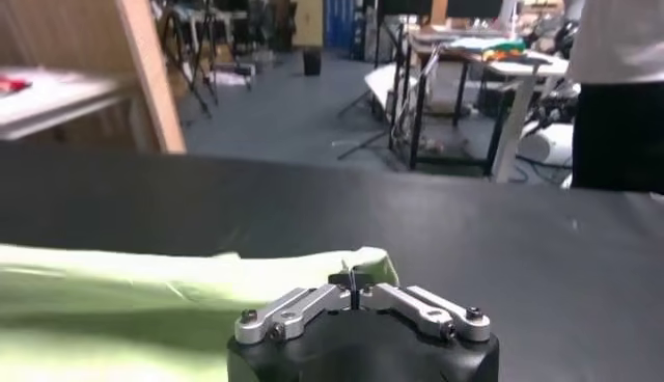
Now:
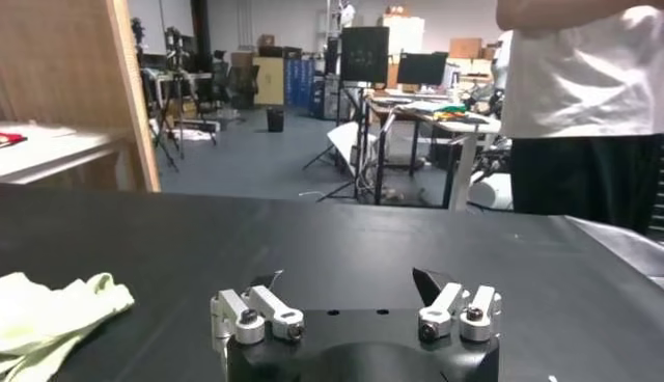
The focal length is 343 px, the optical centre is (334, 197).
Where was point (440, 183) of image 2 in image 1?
[486, 134]
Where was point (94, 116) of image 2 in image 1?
[110, 61]
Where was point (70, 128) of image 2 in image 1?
[78, 73]
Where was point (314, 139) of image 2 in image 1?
[352, 83]
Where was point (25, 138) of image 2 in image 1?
[29, 85]
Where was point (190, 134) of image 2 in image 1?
[225, 78]
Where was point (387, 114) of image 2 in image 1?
[429, 55]
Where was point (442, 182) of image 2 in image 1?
[489, 133]
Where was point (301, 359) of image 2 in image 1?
on the gripper
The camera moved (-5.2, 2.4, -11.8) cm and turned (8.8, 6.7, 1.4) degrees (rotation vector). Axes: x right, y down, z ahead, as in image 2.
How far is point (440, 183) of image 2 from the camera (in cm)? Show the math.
Match in image 1: (486, 134)
Lens distortion: small
Corrected for the turn = (486, 134) rotated by (-8.8, -6.7, -1.4) degrees = (437, 186)
Parallax in x = 437 - 440 = -3 px, too small to triangulate
Estimated depth ≈ 322.8 cm
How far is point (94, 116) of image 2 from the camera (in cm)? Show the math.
Match in image 1: (110, 61)
Lens distortion: small
Corrected for the turn = (110, 61) rotated by (-8.8, -6.7, -1.4) degrees = (58, 116)
Parallax in x = 58 - 94 = -36 px
Pixels from centre = 58 - 334 = -276 px
Depth = (focal length × move right - pixels from centre × move ahead) / parallax = (343 × (-5.2) - (-276) × (-11.8)) / (-36) = (-1783.6 - 3256.8) / (-36) = -5040.4 / (-36) = 140.0 cm
